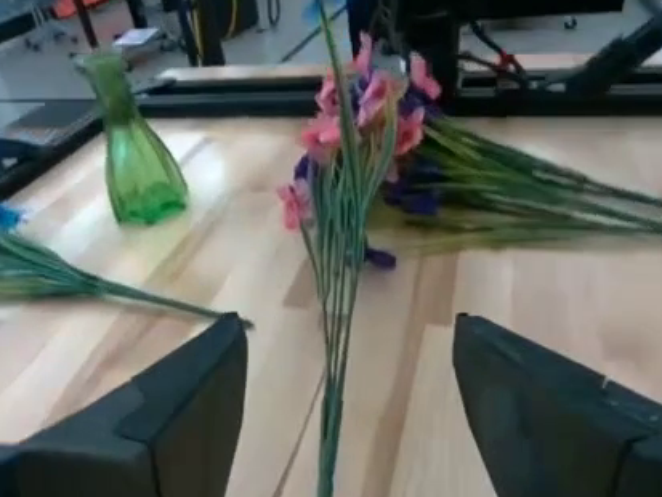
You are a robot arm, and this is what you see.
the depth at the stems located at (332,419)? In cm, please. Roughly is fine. approximately 24 centimeters
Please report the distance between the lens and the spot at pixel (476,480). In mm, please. approximately 215 millimeters
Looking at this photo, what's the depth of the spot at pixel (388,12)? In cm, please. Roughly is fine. approximately 47 centimeters
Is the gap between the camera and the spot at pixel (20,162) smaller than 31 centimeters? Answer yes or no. no
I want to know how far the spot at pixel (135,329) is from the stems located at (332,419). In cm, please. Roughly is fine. approximately 14 centimeters
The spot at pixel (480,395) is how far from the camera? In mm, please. approximately 95 millimeters
